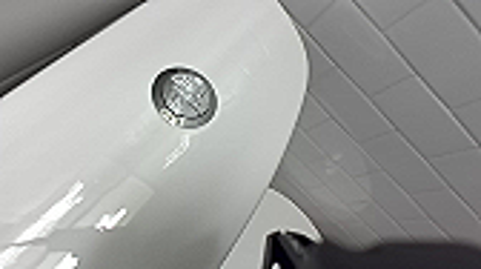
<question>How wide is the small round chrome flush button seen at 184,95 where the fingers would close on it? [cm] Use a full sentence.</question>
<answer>The physical width of the small round chrome flush button seen at 184,95 comes out to 5 cm.</answer>
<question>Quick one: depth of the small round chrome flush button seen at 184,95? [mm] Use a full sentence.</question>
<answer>The depth of the small round chrome flush button seen at 184,95 is 219 mm.</answer>
